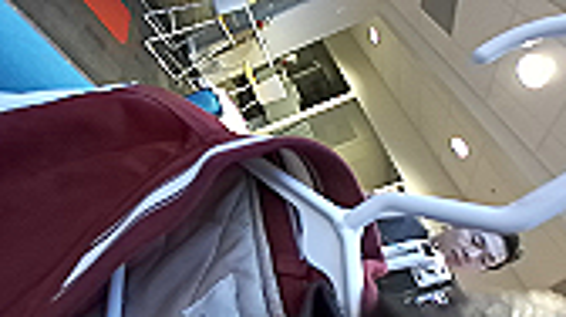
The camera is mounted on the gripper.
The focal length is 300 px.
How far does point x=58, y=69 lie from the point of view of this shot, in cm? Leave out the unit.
54.9

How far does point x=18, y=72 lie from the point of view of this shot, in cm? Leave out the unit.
50.3

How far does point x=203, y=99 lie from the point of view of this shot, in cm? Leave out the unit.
157.4

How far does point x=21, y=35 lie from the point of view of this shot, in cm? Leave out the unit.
49.7

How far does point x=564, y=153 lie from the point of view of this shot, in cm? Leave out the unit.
197.3

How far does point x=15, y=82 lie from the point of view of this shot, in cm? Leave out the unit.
50.6

